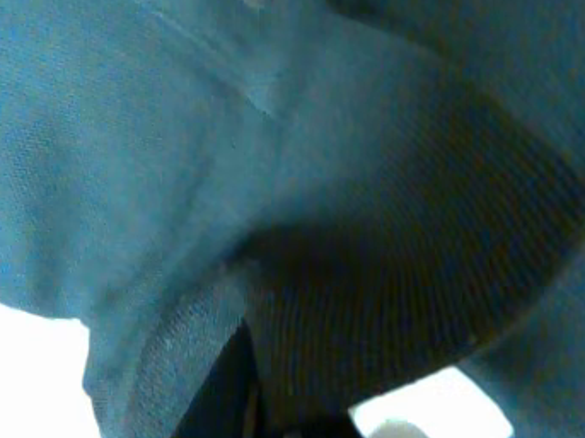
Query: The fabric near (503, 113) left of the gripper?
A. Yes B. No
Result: B.
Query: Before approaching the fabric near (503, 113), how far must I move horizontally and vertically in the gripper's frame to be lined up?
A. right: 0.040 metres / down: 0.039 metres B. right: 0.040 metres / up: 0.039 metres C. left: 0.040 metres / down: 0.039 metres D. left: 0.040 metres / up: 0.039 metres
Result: B.
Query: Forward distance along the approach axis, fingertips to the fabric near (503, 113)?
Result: 0.015 metres
